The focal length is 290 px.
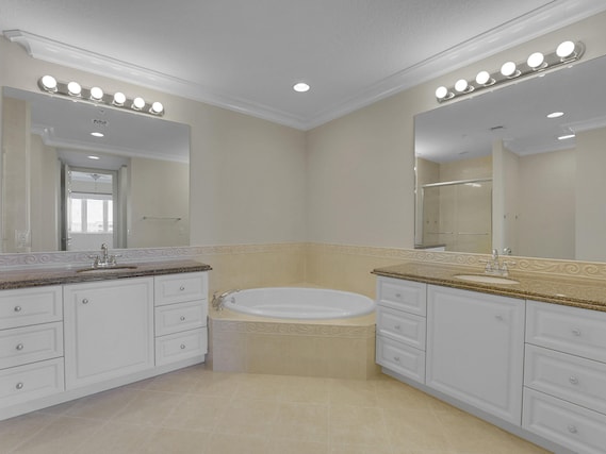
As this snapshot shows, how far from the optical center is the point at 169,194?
2778 mm

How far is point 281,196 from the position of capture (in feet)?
11.8

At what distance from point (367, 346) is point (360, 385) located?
29 centimetres

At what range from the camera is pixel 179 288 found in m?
2.36

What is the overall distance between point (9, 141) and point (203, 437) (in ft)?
8.02

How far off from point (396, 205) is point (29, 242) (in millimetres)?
3007

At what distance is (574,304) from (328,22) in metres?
2.11

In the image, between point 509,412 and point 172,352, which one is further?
point 172,352

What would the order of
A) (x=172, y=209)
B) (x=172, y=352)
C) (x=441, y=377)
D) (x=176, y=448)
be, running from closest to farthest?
(x=176, y=448) < (x=441, y=377) < (x=172, y=352) < (x=172, y=209)

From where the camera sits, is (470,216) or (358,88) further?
(358,88)

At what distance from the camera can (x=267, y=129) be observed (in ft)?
11.3

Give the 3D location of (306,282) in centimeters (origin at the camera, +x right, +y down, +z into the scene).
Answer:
(4, 70, 373)

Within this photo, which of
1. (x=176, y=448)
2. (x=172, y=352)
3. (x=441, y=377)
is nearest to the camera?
(x=176, y=448)

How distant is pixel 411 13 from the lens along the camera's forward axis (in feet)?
6.12

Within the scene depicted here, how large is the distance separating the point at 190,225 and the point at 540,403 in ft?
9.36

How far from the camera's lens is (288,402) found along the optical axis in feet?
6.59

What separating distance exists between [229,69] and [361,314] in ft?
7.84

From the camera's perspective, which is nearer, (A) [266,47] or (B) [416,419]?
(B) [416,419]

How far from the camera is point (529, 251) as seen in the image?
205 cm

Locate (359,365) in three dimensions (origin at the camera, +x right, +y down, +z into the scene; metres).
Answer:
(0.44, 1.08, 2.32)

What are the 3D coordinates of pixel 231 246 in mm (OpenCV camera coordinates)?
(-775, 207, 3177)

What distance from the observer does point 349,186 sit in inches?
128

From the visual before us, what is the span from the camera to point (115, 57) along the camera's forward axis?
2.35 meters
